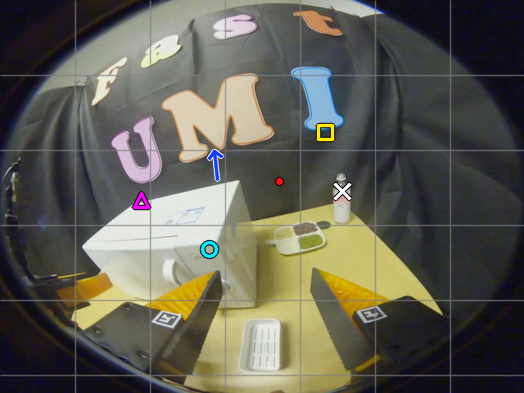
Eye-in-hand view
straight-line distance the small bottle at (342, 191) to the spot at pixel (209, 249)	0.440 metres
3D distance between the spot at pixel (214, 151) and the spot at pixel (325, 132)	0.418 metres
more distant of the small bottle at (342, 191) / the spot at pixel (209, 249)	the small bottle at (342, 191)
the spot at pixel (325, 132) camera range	0.574 metres
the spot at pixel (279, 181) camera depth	0.659 metres
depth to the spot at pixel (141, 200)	0.687 metres
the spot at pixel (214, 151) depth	0.603 metres
